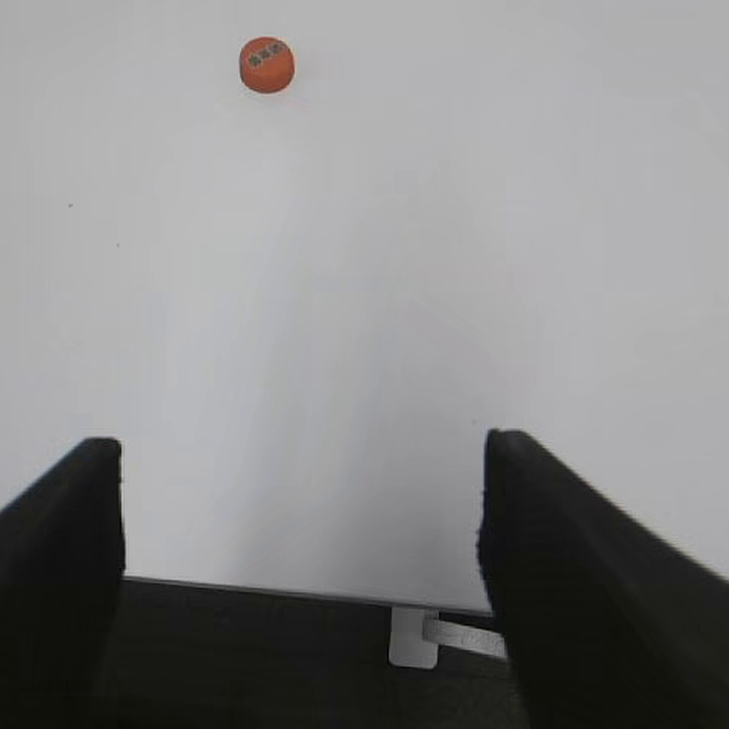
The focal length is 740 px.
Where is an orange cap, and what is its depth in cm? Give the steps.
Pixel: (266, 56)
Edges: (267, 37), (267, 91)
Size in pixels = 91 - 37 = 54 px
True size ~ 3.0 cm
Distance = focal length * true size / size in pixels = 740 * 3.0 / 54 = 41.1 cm
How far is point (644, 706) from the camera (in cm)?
6.8
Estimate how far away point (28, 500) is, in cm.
9.6
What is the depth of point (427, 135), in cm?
39.6
